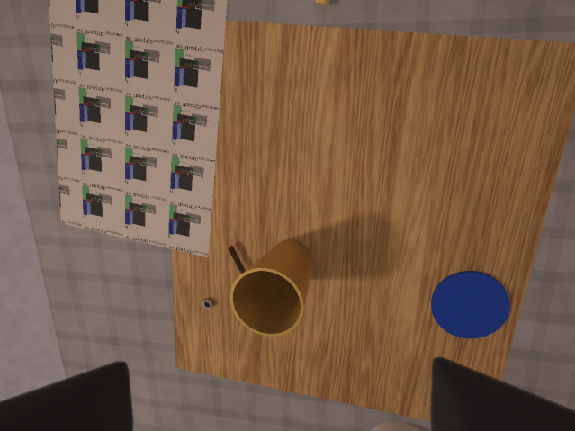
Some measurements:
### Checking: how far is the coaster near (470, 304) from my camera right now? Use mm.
468 mm or so.

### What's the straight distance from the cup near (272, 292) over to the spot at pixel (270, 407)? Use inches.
Best guess: 8.2 in.

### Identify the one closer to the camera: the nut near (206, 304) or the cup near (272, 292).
The cup, by the look of it.

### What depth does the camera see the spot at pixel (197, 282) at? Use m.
Roughly 0.558 m from the viewpoint.

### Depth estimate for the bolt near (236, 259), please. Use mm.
Depth: 518 mm.

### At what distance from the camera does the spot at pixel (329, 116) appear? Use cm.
44.9 cm, roughly.

